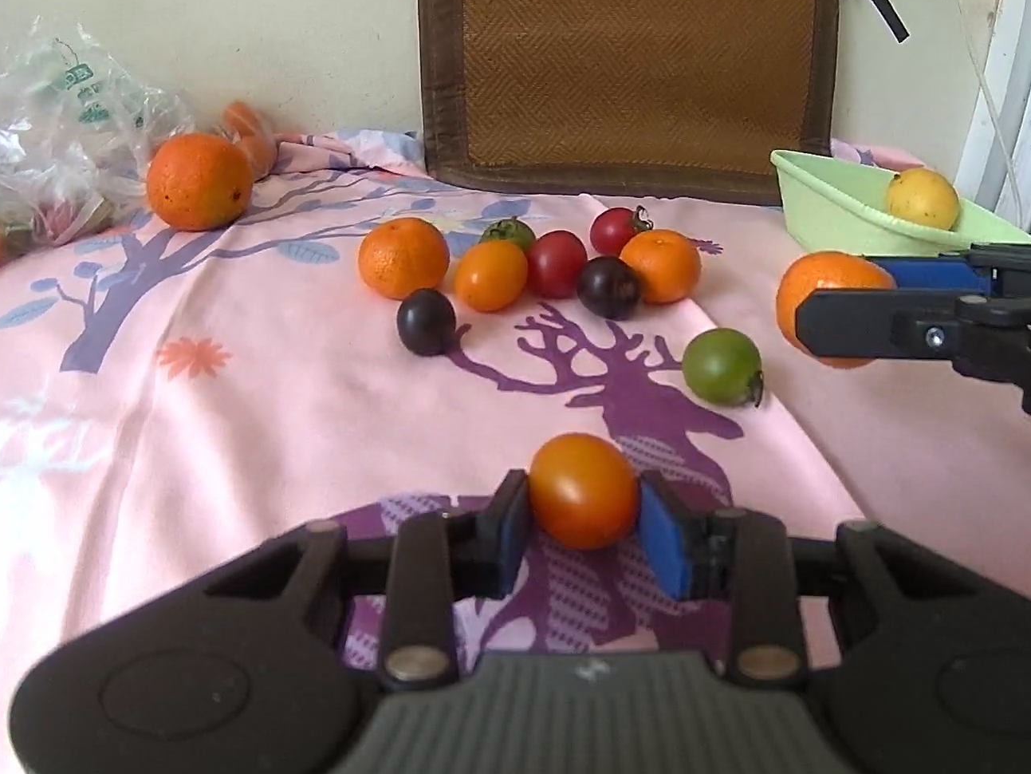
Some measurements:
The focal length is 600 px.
**Question:** Which side of the small orange at pixel (402, 257) is the inner side, facing the yellow fruit at pixel (920, 195), in the image, right or left?
**Answer:** right

**Question:** Suppose someone mistakenly exchanged the positions of the small orange at pixel (402, 257) and the green tomato at pixel (721, 361). Would the green tomato at pixel (721, 361) end up on the left or right of the small orange at pixel (402, 257) from this camera's view?
**Answer:** left

**Question:** A robot must accept the correct claim about distance to the camera. Which does it accept: the yellow fruit at pixel (920, 195) is nearer or the small orange at pixel (402, 257) is nearer?
**Answer:** the small orange is nearer

**Question:** Were the yellow fruit at pixel (920, 195) and the green tomato at pixel (721, 361) swapped, would the camera then see the green tomato at pixel (721, 361) to the right or left of the yellow fruit at pixel (920, 195)?
**Answer:** right

